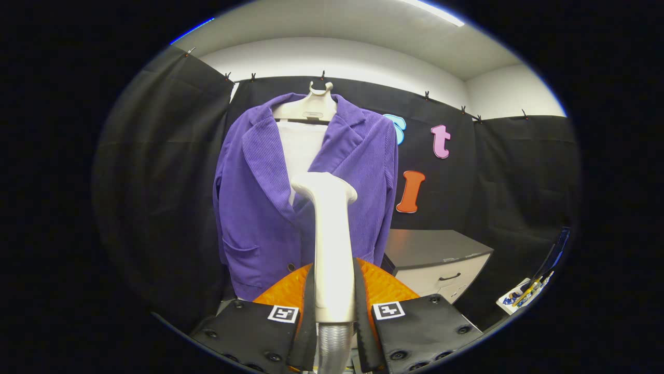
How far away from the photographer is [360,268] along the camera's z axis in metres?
0.113

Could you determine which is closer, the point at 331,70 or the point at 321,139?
the point at 321,139

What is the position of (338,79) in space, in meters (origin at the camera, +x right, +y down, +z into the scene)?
(0.012, -0.959, 0.972)

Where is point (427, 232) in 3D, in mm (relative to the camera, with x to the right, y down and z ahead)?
(426, 210, 698)

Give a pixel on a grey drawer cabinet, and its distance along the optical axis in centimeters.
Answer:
(441, 259), 43.1 centimeters

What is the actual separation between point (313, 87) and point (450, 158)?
3.807ft

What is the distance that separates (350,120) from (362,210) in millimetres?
238

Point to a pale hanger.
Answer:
(310, 106)

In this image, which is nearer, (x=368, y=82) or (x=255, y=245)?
(x=255, y=245)

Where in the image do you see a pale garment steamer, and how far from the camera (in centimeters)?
(332, 244), 12.1 centimeters

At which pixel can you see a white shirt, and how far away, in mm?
(300, 148), 358 mm

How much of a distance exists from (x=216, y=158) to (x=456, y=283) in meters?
1.559

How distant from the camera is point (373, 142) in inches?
14.60

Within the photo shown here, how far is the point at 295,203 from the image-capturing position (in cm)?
34.1

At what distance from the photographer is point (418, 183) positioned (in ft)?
3.493

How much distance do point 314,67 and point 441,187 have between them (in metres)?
1.508

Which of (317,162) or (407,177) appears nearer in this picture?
(317,162)

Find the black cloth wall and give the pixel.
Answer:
(155,208)

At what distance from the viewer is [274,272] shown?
1.142 ft

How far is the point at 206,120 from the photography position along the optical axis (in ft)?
2.509

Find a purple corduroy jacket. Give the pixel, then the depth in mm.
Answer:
[259,208], 345 mm

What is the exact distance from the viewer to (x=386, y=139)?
37.5 cm

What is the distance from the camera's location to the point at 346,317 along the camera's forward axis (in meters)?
0.072
